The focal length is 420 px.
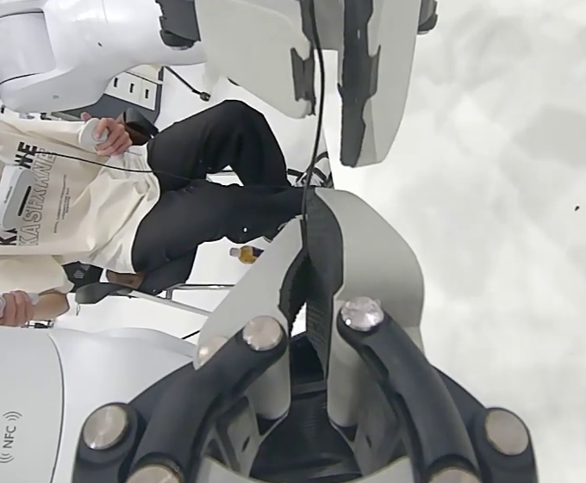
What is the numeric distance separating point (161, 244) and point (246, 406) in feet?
2.956

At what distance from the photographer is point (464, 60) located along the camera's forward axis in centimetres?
24.8

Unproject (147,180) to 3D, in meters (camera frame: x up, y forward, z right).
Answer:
(0.135, 0.988, -0.347)

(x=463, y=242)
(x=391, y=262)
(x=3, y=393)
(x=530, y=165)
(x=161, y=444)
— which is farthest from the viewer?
(x=3, y=393)

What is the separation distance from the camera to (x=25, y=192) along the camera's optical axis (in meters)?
0.966

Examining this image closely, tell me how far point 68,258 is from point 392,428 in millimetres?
1082

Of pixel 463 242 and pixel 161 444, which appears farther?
pixel 463 242

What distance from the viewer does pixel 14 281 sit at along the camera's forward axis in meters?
0.951

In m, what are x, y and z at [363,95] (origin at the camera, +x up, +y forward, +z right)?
(0.033, 0.096, 0.016)

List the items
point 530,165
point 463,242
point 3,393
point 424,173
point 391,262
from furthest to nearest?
point 3,393 > point 424,173 > point 463,242 > point 530,165 > point 391,262

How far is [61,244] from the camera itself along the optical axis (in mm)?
993

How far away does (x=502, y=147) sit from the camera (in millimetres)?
220

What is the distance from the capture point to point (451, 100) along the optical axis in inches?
9.95

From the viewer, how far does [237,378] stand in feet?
0.256

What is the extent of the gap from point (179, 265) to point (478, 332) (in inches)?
32.95

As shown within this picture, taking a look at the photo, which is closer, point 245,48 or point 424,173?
point 245,48

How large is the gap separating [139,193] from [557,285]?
0.949m

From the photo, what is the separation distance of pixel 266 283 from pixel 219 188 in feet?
2.717

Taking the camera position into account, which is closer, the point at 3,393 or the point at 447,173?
the point at 447,173

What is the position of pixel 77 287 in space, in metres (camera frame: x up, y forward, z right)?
(-0.111, 1.006, -0.501)

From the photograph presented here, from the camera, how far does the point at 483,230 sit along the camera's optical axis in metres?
0.224

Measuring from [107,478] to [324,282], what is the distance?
0.053 meters

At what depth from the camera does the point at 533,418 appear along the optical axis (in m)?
0.192
